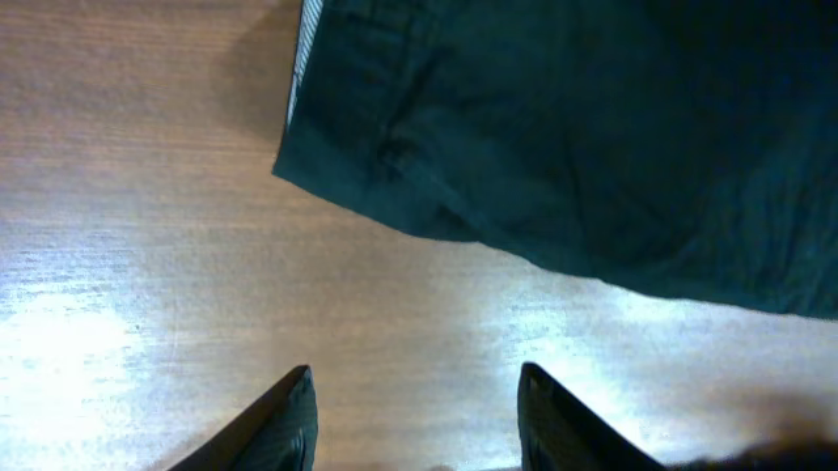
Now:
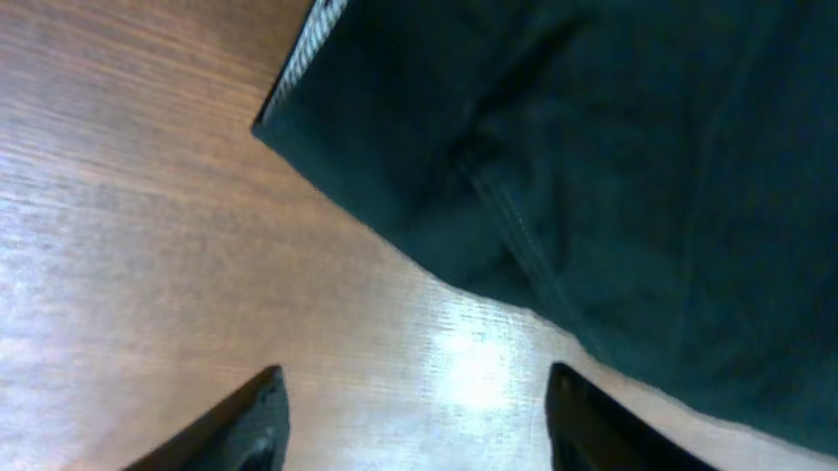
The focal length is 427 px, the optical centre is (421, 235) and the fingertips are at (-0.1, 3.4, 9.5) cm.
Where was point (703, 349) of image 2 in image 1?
[614, 241]
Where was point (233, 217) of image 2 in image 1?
[284, 231]
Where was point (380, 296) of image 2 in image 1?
[384, 260]
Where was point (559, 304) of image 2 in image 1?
[490, 230]
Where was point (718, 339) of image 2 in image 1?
[623, 231]
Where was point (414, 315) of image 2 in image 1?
[411, 269]
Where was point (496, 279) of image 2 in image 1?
[441, 224]
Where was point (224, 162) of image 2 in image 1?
[270, 200]
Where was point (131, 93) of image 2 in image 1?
[214, 175]
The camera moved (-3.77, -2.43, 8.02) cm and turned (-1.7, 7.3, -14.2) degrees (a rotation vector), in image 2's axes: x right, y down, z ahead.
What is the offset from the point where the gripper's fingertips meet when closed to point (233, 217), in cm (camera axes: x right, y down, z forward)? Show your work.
In image 1: (284, 231)
Lens distortion: small
With the camera's turn undone = (284, 231) rotated by (1.7, -7.3, 14.2) degrees = (228, 176)
Disparity in y = 176 - 217 = -41 px
Pixels from centre = 176 - 235 = -59 px
Depth = (focal length · move down - pixels from centre · move ahead) / disparity = (427 · (-2.43) - (-59) · 8.02) / (-41) = (-1037.61 - (-473.18)) / (-41) = -564.43 / (-41) = 13.8 cm
Right of the camera = (x - centre x) · depth / focal length = (233 - 421) · 13.8 / 427 = -6.1 cm
Down from the camera = (y - centre y) · depth / focal length = (217 - 235) · 13.8 / 427 = -0.6 cm
From the fingertips = (right, down, depth) - fingertips = (-6.1, -0.6, 13.8) - (-0.1, 3.4, 9.5) = (-6.0, -4.0, 4.3) cm
Would the fingertips close on that exact spot? no
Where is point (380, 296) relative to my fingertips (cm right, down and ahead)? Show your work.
In image 1: (384, 260)
Lens distortion: small
With the camera's turn undone = (384, 260) rotated by (1.7, -7.3, 14.2) degrees = (325, 231)
Disparity in y = 231 - 296 = -65 px
Pixels from centre = 231 - 235 = -4 px
Depth = (focal length · move down - pixels from centre · move ahead) / disparity = (427 · (-2.43) - (-4) · 8.02) / (-65) = (-1037.61 - (-32.08)) / (-65) = -1005.53 / (-65) = 15.5 cm
Right of the camera = (x - centre x) · depth / focal length = (380 - 421) · 15.5 / 427 = -1.5 cm
Down from the camera = (y - centre y) · depth / focal length = (296 - 235) · 15.5 / 427 = 2.2 cm
From the fingertips = (right, down, depth) - fingertips = (-1.5, 2.2, 15.5) - (-0.1, 3.4, 9.5) = (-1.4, -1.2, 6.0) cm
Would the fingertips close on that exact spot? no
